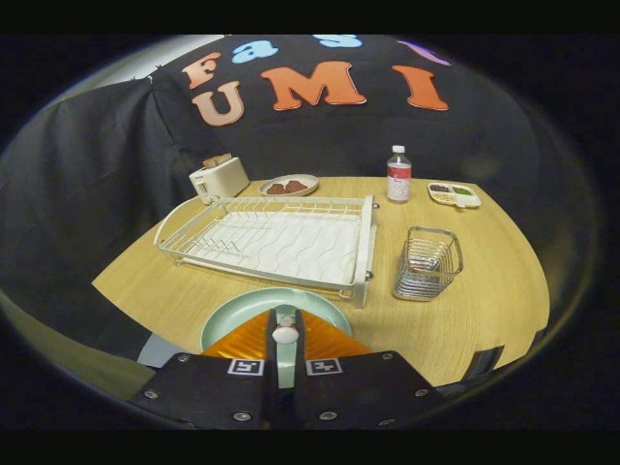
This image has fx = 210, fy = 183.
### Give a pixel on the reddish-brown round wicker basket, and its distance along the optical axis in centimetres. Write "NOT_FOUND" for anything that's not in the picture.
NOT_FOUND

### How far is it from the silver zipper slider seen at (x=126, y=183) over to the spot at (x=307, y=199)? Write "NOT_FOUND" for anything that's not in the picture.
NOT_FOUND

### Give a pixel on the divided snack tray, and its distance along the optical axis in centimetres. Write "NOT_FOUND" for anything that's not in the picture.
(x=454, y=194), 50.5 cm

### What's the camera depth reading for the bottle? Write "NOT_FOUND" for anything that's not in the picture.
around 47.0 cm

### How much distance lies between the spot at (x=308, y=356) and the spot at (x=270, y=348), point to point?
around 2.0 cm

